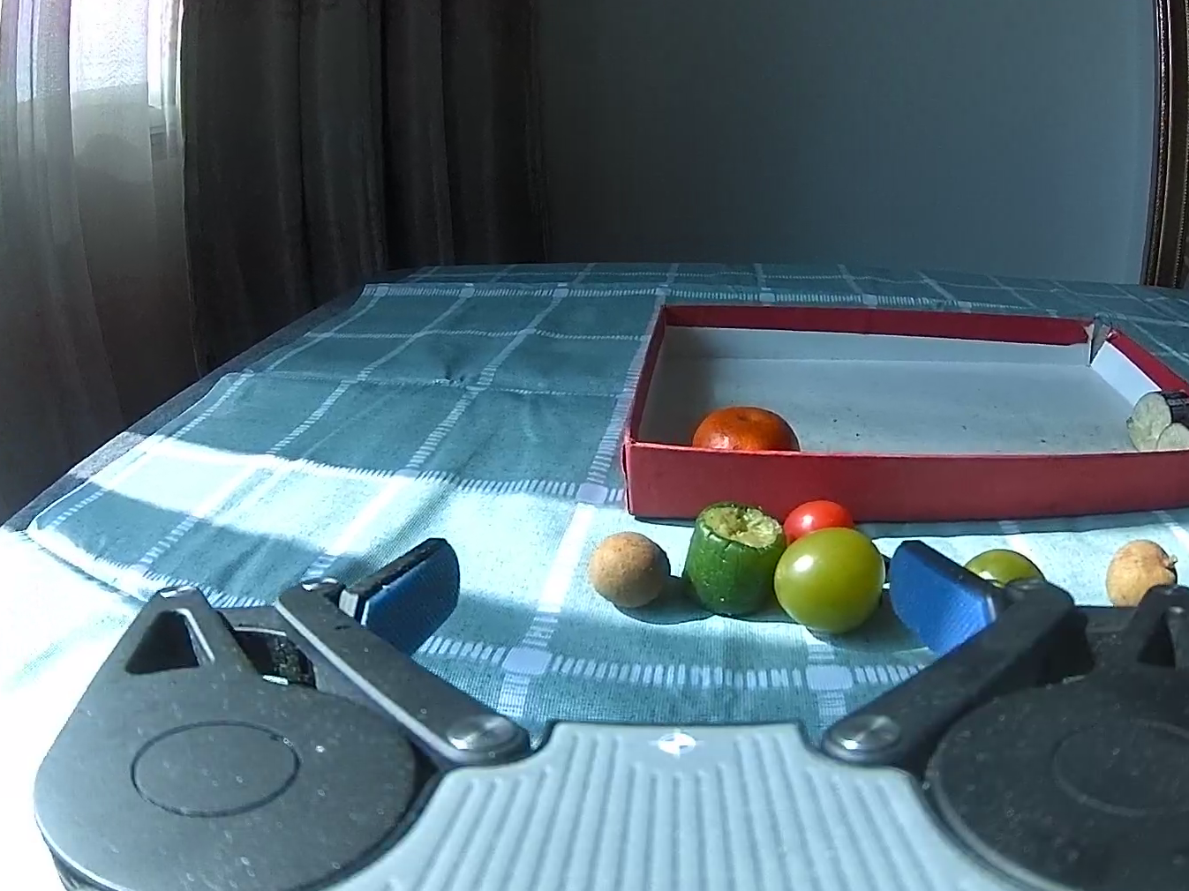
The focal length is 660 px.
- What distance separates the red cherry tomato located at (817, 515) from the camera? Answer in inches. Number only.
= 8.9
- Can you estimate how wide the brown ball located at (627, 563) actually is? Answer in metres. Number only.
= 0.026
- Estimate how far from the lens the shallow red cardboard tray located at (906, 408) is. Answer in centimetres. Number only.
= 35.7
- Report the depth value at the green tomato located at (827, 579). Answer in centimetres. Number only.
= 19.3
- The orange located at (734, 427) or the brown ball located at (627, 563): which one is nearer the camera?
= brown ball
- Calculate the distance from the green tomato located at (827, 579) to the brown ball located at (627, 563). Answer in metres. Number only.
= 0.064
